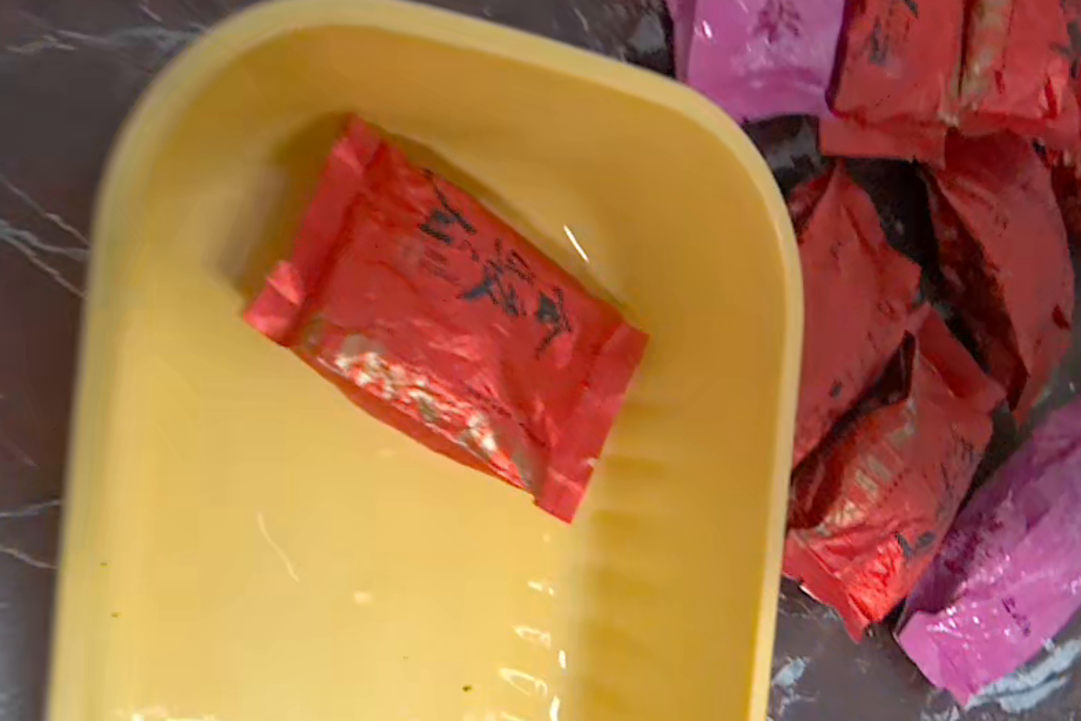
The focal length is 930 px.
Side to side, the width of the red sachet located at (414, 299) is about 5.4 cm.
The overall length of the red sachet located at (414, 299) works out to 9.5 cm.
